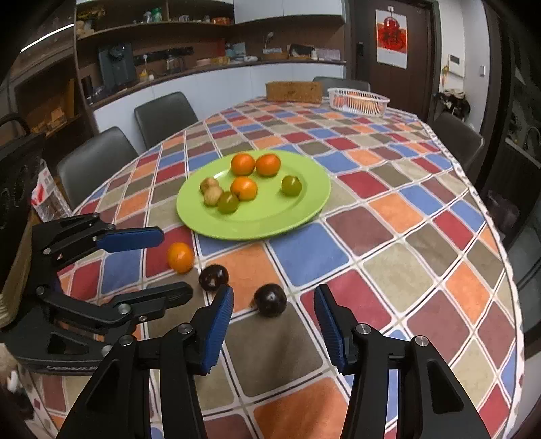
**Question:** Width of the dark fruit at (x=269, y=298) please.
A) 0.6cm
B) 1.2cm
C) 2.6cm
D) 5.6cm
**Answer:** C

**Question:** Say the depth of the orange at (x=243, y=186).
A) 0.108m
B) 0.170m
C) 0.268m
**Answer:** C

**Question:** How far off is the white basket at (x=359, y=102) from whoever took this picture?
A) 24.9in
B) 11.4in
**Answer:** A

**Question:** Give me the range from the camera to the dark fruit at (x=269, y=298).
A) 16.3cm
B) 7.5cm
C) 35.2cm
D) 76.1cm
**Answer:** A

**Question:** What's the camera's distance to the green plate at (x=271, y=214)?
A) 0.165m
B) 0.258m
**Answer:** B

